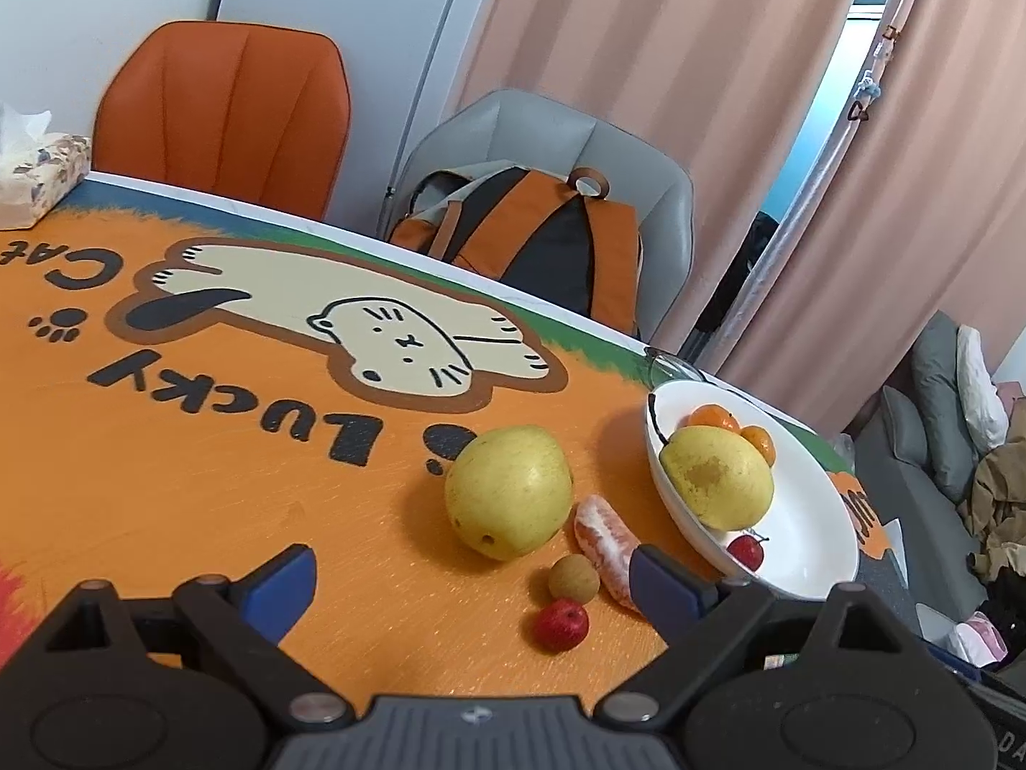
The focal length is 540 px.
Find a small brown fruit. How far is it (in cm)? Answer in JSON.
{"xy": [572, 578], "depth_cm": 24.8}
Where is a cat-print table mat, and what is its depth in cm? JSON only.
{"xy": [119, 463], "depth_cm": 22.6}
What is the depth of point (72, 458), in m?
0.21
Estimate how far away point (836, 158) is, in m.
1.16
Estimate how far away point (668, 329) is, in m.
1.65
